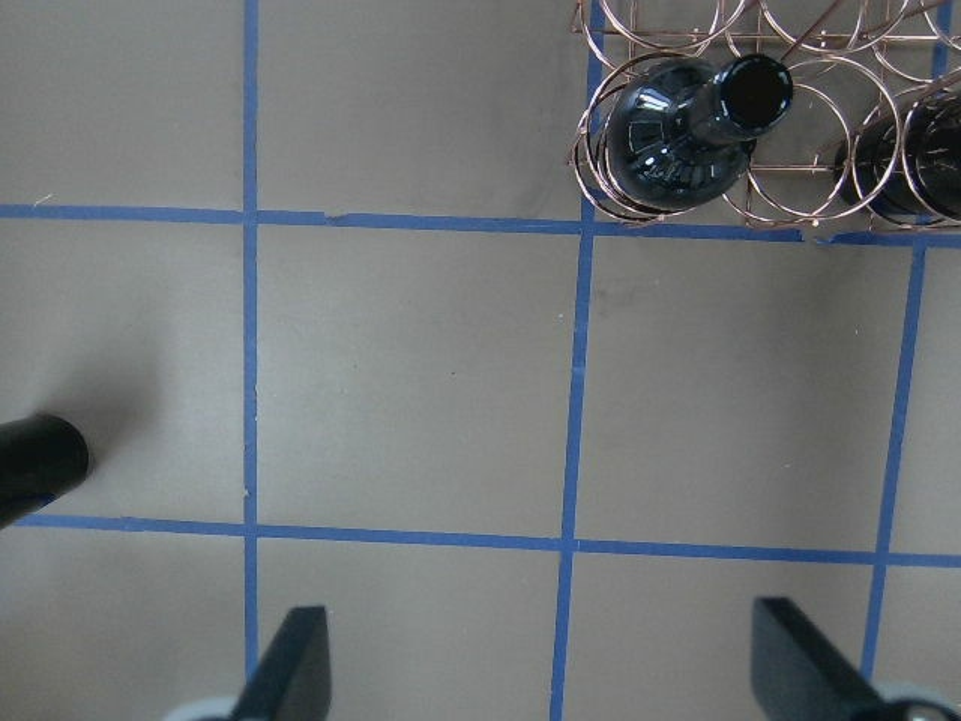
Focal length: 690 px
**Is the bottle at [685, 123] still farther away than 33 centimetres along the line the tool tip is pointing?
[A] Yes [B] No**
[B]

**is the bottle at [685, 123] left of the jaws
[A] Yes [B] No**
[B]

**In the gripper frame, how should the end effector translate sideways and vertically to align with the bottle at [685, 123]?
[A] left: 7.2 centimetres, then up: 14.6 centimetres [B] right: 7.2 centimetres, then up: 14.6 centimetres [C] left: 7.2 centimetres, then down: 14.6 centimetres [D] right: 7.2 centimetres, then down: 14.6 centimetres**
[B]

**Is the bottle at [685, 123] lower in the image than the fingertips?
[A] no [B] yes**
[A]

